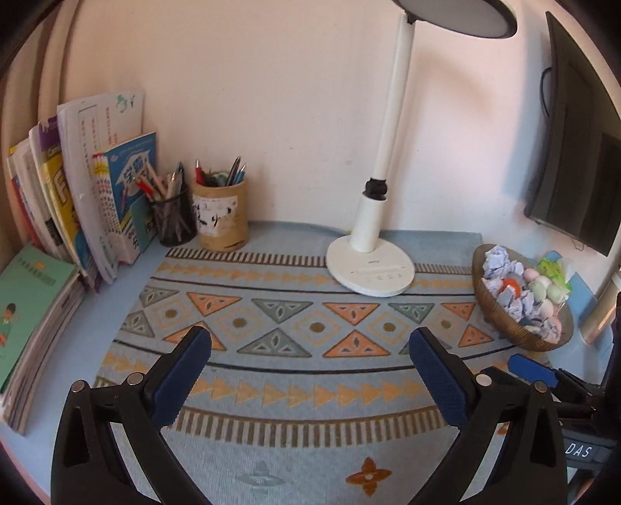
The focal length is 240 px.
What distance separates the spot at pixel 342,349 from the camera (inches)? Tell me briefly.
=> Roughly 10.9in.
How far back from the lens is the spot at pixel 447,344 (inches)? Tell me briefly.
=> Its depth is about 11.2in.
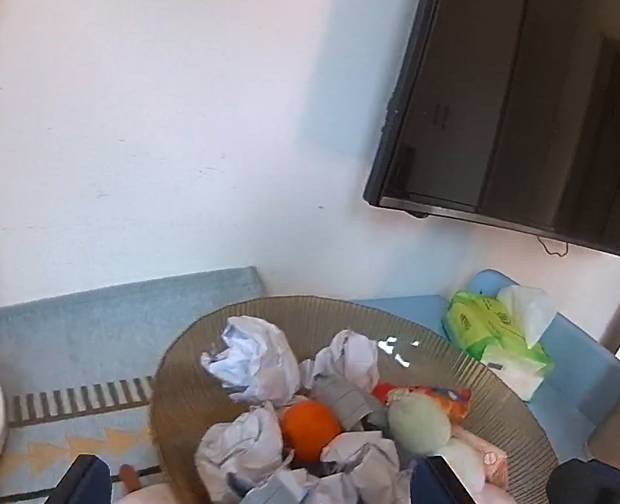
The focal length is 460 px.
What distance separates the spot at pixel 128,277 from the camera (inches)? Tell me briefly.
=> Roughly 14.7in.
How far back from the lens is the spot at pixel 584,432 (inches)? Tell me briefly.
=> Its depth is about 17.8in.
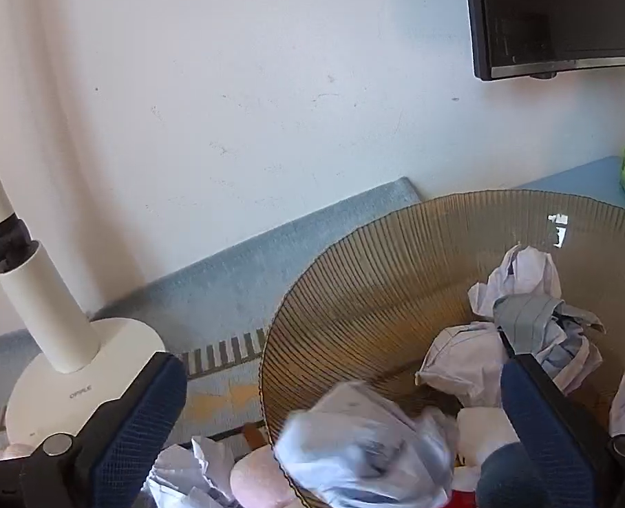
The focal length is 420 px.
What distance separates the spot at pixel 568,97 from the camera (inches)? Tell me briefly.
=> Roughly 15.7in.
How far back from the lens is the spot at pixel 7,252 (inches)? Tell me briefly.
=> Its depth is about 9.7in.
